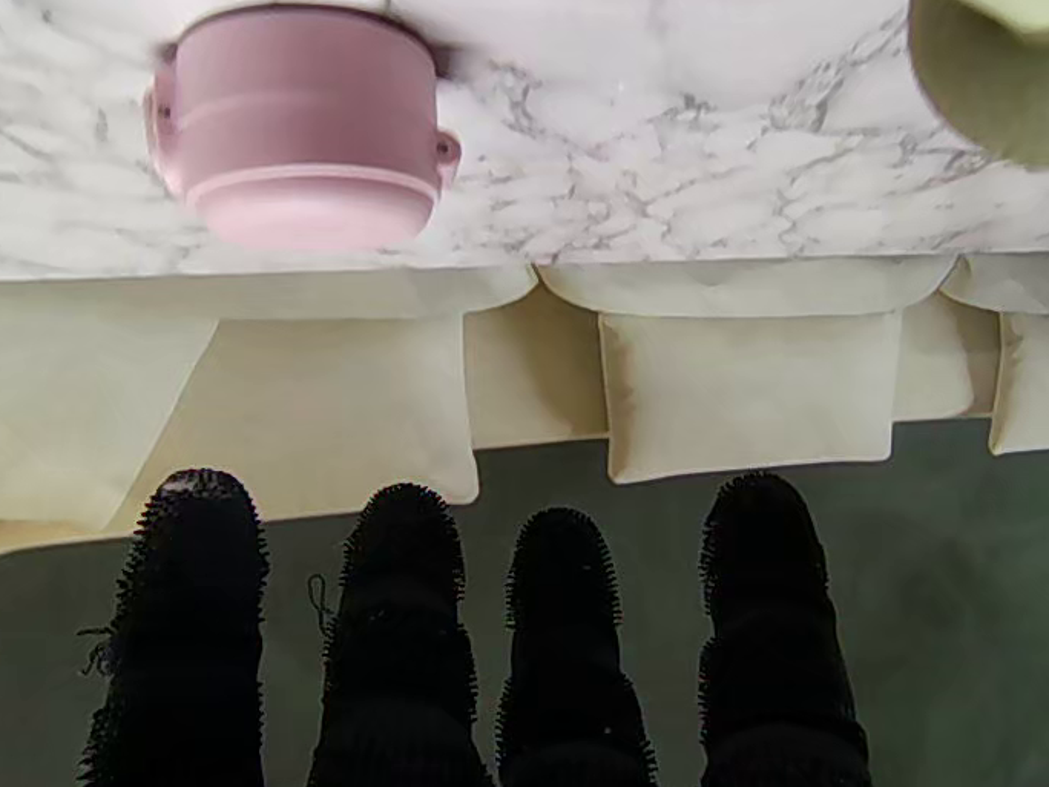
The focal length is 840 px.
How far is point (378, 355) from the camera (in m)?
0.64
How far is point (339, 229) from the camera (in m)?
0.21
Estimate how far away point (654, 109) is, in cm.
27.8
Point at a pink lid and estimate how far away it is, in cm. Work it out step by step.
Position in the image: (301, 126)
Endpoints: (147, 128), (437, 128)
Apparent span = 437 − 147 = 290 px
Physical span ≈ 7.0 cm
Depth = focal length × physical span ÷ apparent span = 840 × 7.0 ÷ 290 = 20.3 cm
